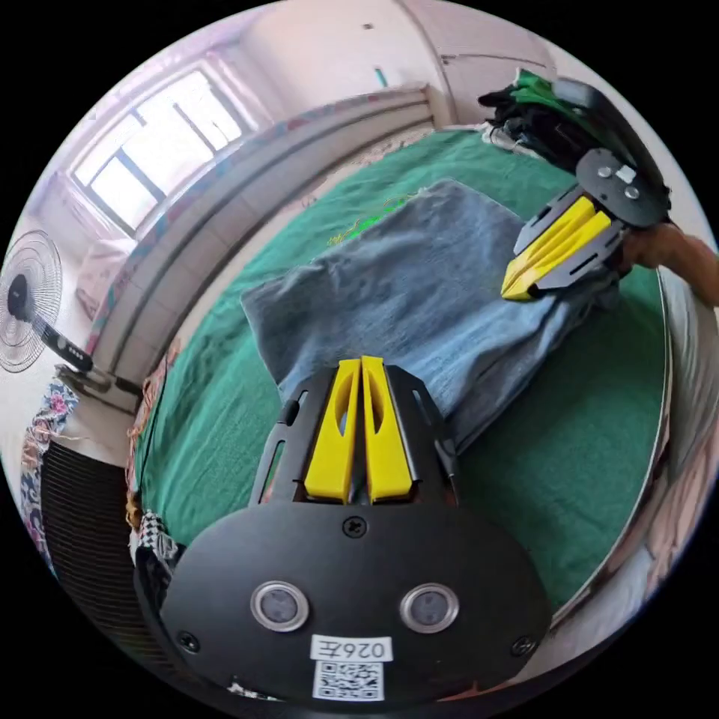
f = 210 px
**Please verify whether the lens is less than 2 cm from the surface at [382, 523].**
No

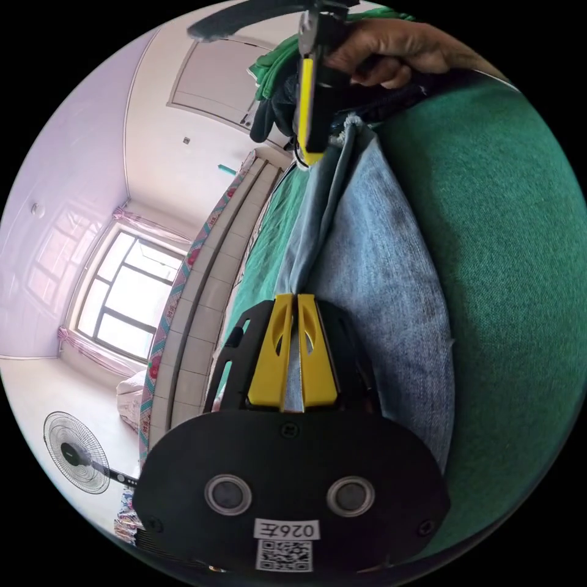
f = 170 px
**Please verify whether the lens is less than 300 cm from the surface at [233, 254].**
Yes

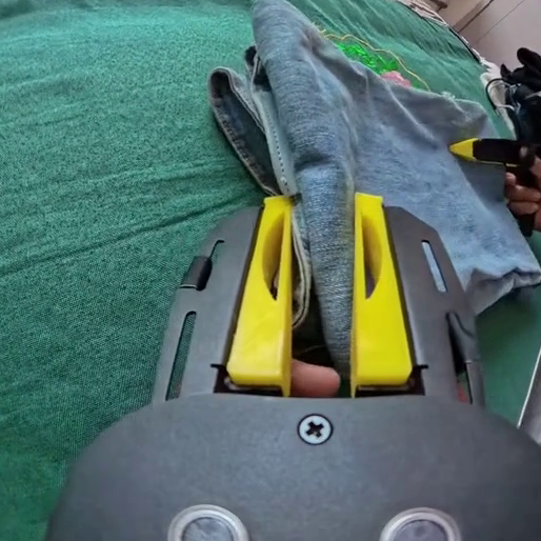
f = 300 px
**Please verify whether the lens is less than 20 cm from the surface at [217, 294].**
Yes

